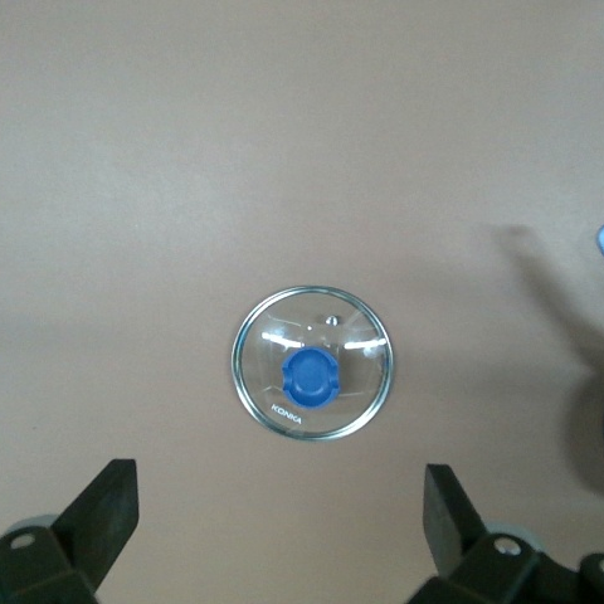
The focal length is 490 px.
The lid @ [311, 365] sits 311 mm from the gripper's fingertips.
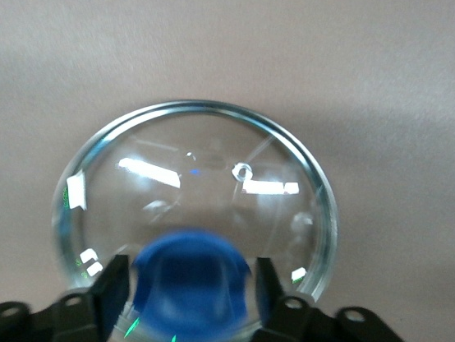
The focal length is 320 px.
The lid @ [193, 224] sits 50 mm from the gripper's fingertips.
